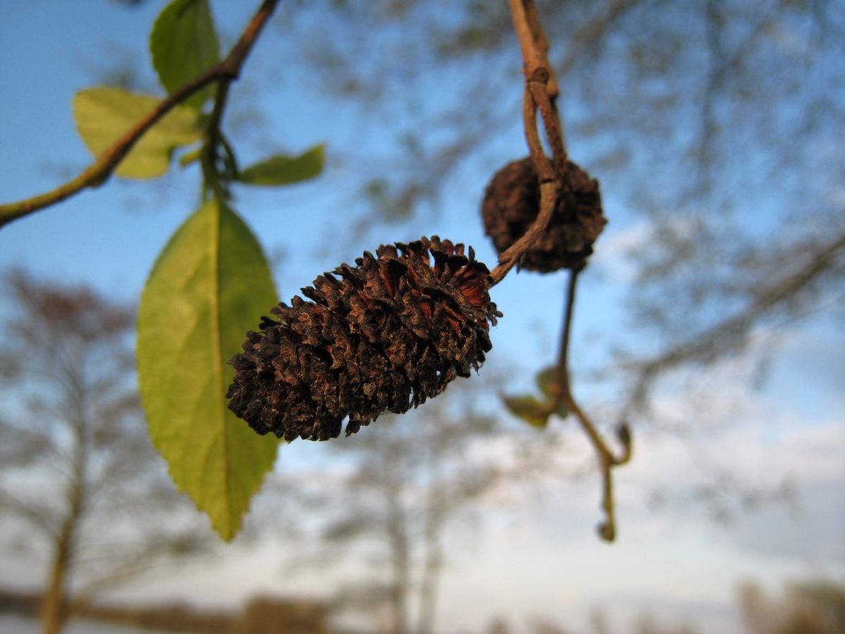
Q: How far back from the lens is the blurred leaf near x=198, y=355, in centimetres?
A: ~8.5 cm
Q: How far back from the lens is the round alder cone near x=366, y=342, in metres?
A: ~0.060 m
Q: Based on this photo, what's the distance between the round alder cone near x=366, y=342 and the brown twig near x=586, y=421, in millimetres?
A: ~37 mm
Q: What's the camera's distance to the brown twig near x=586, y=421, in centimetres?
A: ~8.9 cm
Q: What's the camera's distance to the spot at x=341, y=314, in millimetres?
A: ~61 mm
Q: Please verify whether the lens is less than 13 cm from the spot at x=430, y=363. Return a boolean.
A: true
